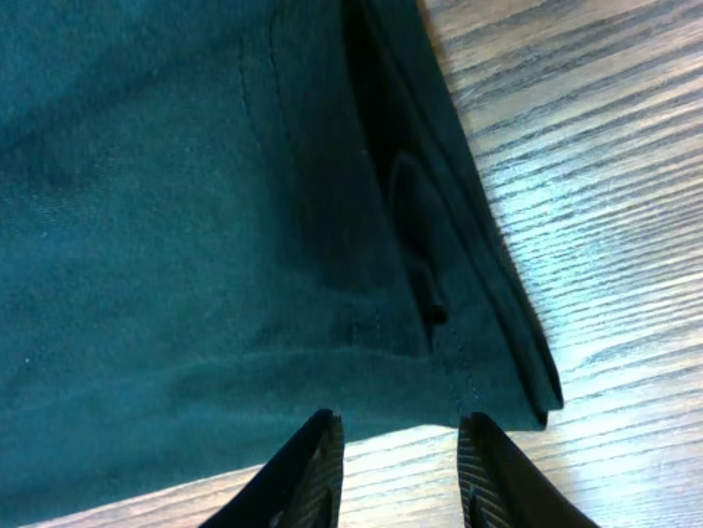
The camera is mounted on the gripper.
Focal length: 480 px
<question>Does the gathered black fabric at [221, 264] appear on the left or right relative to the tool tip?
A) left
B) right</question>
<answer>A)</answer>
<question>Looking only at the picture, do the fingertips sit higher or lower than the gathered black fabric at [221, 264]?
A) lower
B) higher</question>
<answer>A)</answer>
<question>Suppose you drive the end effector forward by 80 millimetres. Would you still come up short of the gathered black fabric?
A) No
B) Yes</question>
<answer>A)</answer>
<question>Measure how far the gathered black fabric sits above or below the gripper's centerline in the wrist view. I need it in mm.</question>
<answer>up: 17 millimetres</answer>
